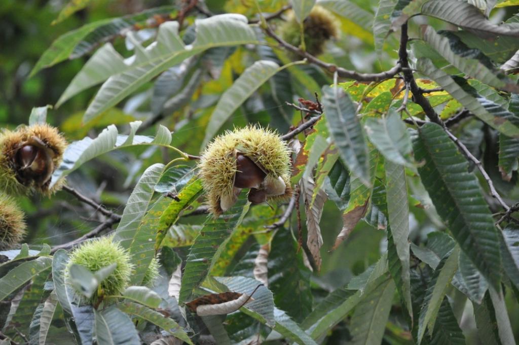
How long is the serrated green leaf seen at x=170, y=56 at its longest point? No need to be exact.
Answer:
around 12 centimetres
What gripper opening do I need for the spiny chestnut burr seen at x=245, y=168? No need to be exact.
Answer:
7 centimetres, roughly.
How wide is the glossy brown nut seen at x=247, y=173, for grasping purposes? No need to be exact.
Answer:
Maybe 3 centimetres.
